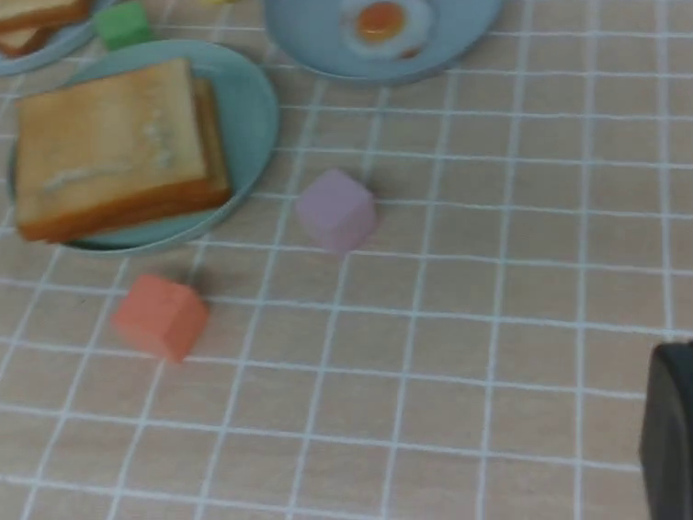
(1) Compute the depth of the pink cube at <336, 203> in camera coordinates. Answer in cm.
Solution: Roughly 50 cm.
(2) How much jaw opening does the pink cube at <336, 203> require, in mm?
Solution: Roughly 48 mm.
